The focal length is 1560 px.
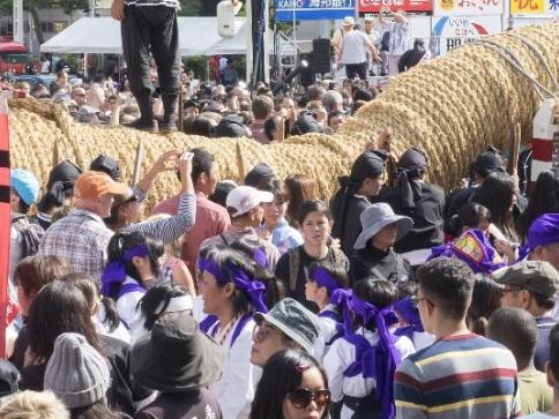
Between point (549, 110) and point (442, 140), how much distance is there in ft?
2.67

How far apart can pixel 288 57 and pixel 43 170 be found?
2549cm

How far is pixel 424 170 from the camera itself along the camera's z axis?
966cm

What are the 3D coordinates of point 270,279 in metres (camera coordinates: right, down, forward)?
(-0.03, 0.28, 6.27)

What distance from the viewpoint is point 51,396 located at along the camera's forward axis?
4156mm

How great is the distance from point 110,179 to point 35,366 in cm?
239

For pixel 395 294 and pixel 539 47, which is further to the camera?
pixel 539 47

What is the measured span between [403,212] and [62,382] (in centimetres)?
462

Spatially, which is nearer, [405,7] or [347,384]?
[347,384]

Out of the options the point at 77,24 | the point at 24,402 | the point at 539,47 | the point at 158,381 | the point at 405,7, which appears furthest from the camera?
the point at 77,24

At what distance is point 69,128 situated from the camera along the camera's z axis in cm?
962

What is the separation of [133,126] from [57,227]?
3.09 meters

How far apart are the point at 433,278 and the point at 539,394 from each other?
0.56 m

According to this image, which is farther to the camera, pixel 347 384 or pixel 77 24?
pixel 77 24

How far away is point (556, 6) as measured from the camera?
1116 inches

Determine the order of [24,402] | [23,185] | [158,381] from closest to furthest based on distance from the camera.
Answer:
[24,402], [158,381], [23,185]

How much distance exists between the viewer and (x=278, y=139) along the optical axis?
11997mm

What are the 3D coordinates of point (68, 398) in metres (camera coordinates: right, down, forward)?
(-0.61, 0.55, 4.58)

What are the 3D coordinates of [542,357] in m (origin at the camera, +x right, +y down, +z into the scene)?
(0.97, 0.55, 5.72)

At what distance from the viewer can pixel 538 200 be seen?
822 centimetres

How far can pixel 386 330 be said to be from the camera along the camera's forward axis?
589 centimetres

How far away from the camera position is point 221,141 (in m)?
10.3

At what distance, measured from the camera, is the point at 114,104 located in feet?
38.4
